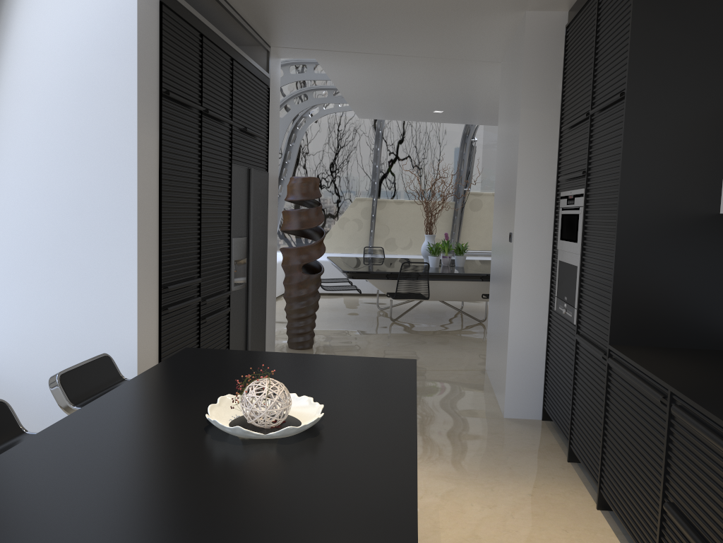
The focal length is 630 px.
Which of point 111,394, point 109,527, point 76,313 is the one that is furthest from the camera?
point 76,313

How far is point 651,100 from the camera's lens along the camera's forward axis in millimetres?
2994

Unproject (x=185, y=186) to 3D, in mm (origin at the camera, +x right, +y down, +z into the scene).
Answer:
(-1058, -511, 3760)

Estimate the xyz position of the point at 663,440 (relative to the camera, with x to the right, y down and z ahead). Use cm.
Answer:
(117, 65, 242)

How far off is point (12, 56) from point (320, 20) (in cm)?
228

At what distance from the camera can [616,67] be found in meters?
3.22

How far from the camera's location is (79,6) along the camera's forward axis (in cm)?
312

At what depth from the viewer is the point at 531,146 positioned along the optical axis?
443 cm

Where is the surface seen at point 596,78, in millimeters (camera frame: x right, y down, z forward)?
(1330, -1090, 3548)

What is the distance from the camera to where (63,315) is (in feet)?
10.7

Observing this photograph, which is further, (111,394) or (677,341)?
(677,341)

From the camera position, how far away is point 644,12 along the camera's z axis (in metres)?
2.96

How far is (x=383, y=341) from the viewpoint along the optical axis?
727 centimetres

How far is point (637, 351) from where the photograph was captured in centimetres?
297

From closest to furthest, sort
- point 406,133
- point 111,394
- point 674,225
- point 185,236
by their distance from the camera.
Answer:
point 111,394, point 674,225, point 185,236, point 406,133

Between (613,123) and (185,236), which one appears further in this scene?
(185,236)

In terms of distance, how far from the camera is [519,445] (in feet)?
13.4

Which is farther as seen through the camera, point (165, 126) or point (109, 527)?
point (165, 126)

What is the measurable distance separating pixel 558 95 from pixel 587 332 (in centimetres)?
179

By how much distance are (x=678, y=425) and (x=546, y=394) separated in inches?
89.2

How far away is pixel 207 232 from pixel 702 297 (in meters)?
2.94

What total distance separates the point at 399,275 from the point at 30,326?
4.74m

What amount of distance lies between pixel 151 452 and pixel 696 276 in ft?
8.70
